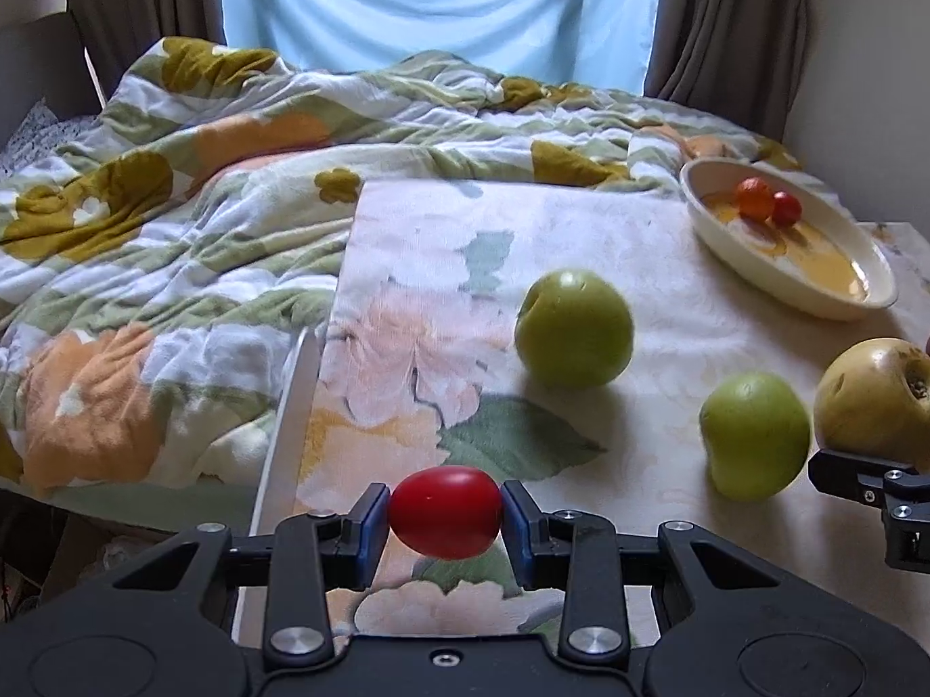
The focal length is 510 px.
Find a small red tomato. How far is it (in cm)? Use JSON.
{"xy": [443, 511], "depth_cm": 12.9}
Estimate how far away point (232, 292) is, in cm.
55.0
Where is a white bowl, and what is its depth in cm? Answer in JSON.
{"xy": [702, 178], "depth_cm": 35.0}
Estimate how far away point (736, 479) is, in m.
0.17
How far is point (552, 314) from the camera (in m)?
0.20
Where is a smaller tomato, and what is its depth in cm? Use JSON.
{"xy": [755, 199], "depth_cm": 32.8}
